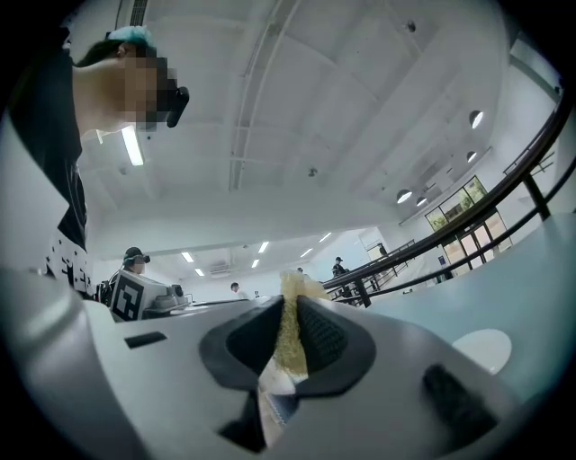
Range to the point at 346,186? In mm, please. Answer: That's 4307 millimetres.
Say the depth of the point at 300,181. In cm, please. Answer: Close to 353.9 centimetres.
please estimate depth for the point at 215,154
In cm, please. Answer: Its depth is about 204.3 centimetres.
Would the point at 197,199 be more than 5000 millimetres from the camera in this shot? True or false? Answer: False.
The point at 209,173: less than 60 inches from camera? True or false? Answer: False.
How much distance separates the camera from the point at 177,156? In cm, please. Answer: Depth: 178.2 centimetres.
